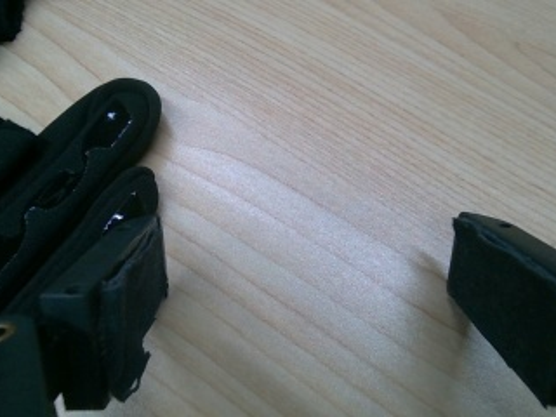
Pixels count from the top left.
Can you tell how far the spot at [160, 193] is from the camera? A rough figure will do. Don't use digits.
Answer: five inches
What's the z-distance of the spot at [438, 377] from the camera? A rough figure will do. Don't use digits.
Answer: four inches
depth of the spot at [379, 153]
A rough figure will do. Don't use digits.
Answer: five inches
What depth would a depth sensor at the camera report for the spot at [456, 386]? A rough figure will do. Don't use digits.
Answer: four inches
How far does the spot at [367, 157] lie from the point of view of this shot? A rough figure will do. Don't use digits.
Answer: five inches
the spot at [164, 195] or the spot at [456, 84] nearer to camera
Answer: the spot at [164, 195]
